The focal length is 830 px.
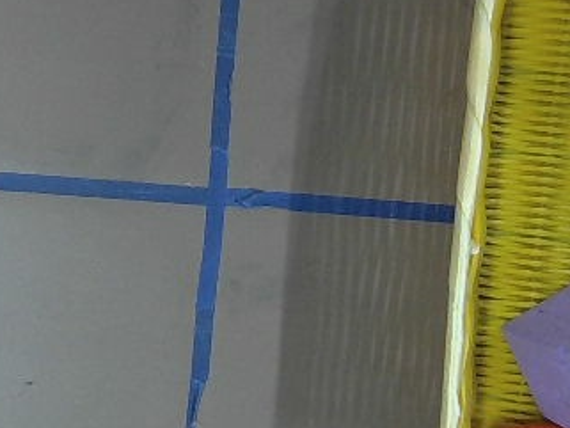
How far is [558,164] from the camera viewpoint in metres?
0.467

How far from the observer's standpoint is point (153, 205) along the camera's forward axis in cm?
43.8

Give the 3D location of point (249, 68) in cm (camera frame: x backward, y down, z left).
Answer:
(-44.0, -7.8, 1.9)

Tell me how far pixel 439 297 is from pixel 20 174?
238 millimetres

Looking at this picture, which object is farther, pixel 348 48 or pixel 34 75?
pixel 348 48

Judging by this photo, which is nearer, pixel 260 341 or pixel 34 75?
pixel 34 75

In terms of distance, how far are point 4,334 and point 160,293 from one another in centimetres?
8.7

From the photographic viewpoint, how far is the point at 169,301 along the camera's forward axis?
0.444 metres

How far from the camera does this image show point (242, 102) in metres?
0.441

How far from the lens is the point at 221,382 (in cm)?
45.2

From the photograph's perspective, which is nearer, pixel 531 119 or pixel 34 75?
pixel 34 75

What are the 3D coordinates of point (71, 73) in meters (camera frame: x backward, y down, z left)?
(-0.424, -0.074, 0.112)

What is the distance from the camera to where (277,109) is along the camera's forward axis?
44.5cm

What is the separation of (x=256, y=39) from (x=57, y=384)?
0.704 ft

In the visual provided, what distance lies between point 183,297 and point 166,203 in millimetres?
52

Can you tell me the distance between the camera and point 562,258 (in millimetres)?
470

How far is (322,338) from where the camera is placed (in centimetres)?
46.0

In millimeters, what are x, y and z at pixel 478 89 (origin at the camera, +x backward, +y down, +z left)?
(-394, -57, -88)

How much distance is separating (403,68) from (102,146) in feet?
0.550

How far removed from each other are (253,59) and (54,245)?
14.6cm

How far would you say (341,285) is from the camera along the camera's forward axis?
18.10 inches
